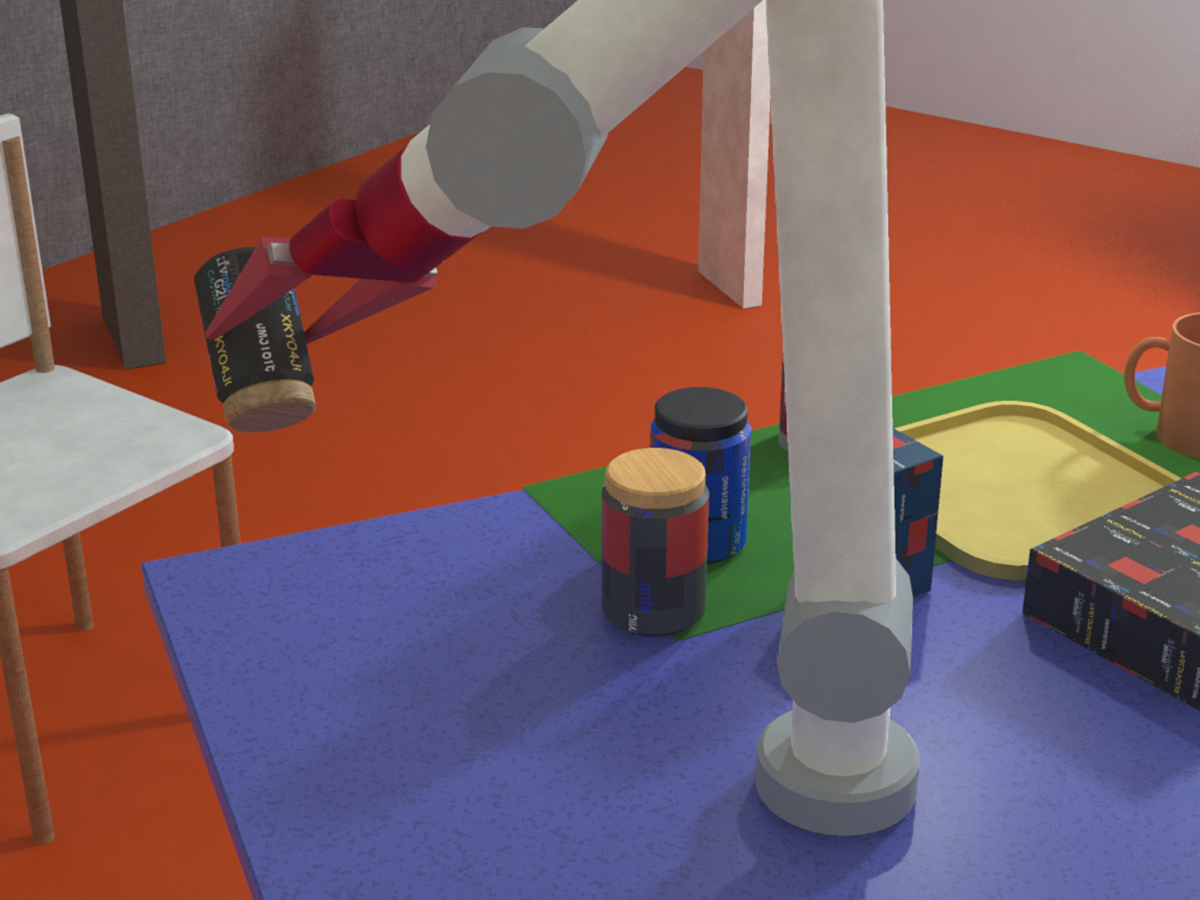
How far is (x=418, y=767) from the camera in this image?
1285mm

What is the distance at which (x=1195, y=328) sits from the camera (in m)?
1.724

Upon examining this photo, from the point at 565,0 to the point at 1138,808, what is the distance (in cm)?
477.9

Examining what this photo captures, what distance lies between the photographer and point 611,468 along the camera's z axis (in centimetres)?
140.5

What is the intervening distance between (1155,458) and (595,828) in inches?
29.13

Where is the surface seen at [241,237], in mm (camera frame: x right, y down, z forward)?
(-891, -528, 4564)

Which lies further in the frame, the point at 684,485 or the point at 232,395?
the point at 684,485

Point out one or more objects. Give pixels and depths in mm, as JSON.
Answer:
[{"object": "mug", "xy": [1177, 386], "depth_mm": 1686}]

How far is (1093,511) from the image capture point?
1601 millimetres

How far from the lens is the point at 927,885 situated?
3.853ft

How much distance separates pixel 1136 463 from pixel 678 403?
0.455m

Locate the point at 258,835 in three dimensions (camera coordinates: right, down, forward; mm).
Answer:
(-227, 256, 1220)

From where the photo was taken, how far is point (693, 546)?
1401 mm

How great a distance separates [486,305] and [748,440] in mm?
2721

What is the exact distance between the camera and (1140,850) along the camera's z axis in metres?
1.204

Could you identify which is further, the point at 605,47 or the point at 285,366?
the point at 285,366

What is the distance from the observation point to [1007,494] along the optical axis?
1.629 meters

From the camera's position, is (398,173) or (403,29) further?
(403,29)
